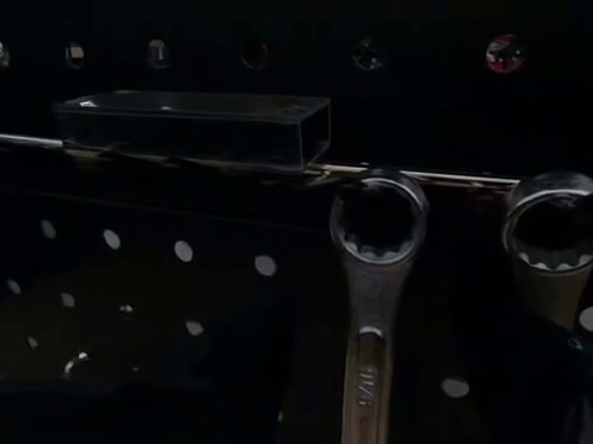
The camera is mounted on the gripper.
| camera-to-dark bin at column 189, row 123 distance (centimeters) | 10 |
| closest between the spot at pixel column 24, row 144 and the pale hook rail at column 455, row 180 | pale hook rail at column 455, row 180 |
| nearer item, the spot at pixel column 193, row 300 vs the spot at pixel column 293, row 26 | spot at pixel column 293, row 26 |
| depth reading for the spot at pixel column 78, row 64 (centimeters) | 14 |
| farther object (the spot at pixel column 53, row 403 | the spot at pixel column 449, row 361) | spot at pixel column 449, row 361 |
| the spot at pixel column 293, row 26–the dark bin at column 189, row 123 distance (centimeters) | 4 |
| measured depth of the spot at pixel column 554, row 204 (centimeters) | 7 |
